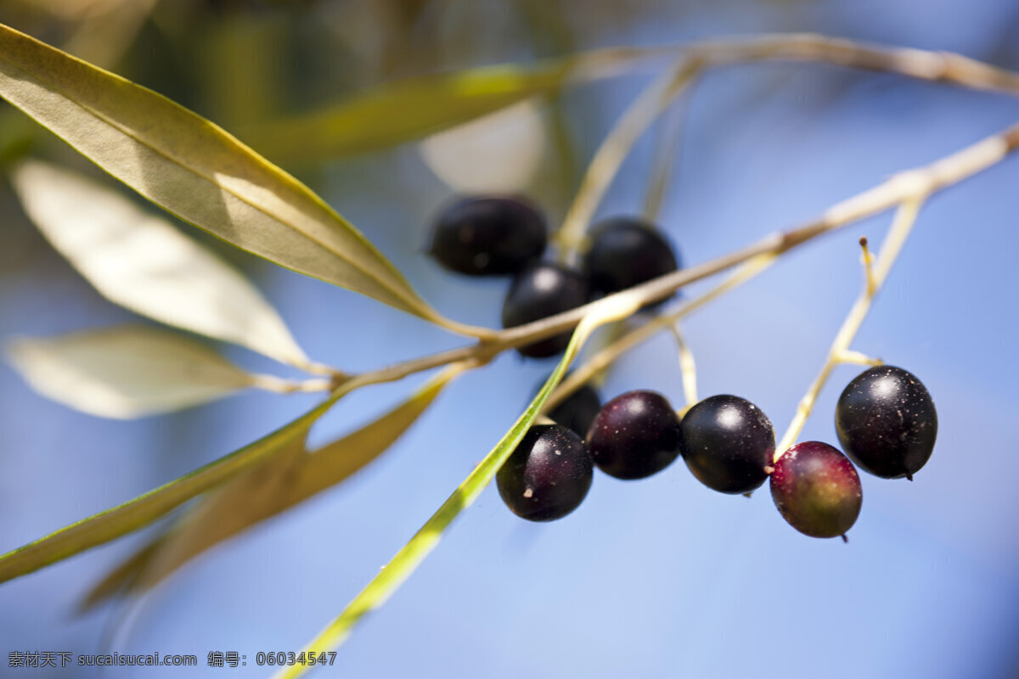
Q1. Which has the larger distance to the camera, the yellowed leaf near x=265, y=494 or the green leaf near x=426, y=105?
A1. the green leaf

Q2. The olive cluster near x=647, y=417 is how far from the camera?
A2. 0.132 metres

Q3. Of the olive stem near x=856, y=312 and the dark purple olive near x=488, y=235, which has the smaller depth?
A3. the olive stem

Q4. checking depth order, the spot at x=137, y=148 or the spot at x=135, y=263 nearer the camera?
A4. the spot at x=137, y=148

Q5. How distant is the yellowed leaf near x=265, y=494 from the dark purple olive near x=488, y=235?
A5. 0.046 metres

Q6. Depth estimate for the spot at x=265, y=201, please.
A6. 0.137 metres

